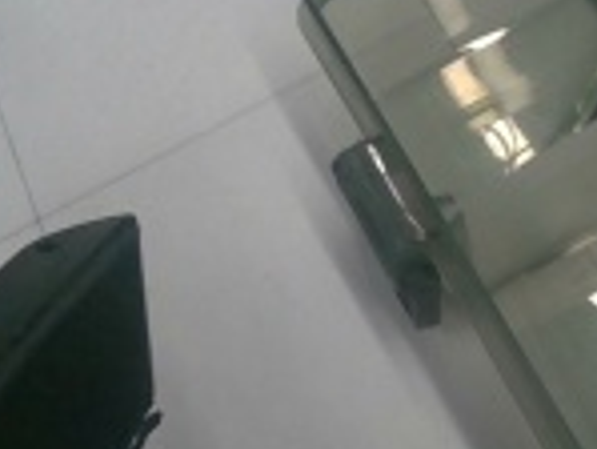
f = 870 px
Operator: How far away from the viewer does the point at (22, 178) sit?
(A) 35.0 inches
(B) 7.6 inches
(C) 16.3 inches
Robot: (B) 7.6 inches
Operator: If I'm looking through this camera, how far away is the point at (30, 2)?
(A) 8.3 inches
(B) 4.2 inches
Robot: (A) 8.3 inches
Operator: Guess how far the point at (70, 122) is from the lens.
(A) 3.9 inches
(B) 1.9 inches
(C) 7.7 inches
Robot: (C) 7.7 inches
